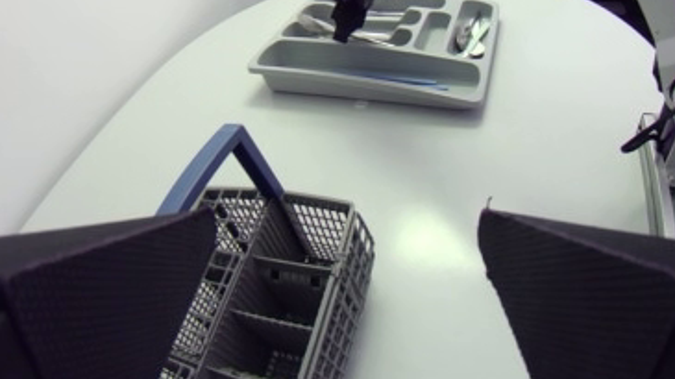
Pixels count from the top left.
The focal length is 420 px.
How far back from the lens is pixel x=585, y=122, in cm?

48.2 centimeters

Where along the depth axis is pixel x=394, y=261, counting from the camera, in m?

0.431 meters

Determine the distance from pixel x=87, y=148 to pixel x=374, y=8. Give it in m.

0.615 meters

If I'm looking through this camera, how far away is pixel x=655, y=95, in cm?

47.6 centimeters

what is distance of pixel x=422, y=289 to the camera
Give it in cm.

40.3 centimeters

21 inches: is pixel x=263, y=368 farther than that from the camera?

no

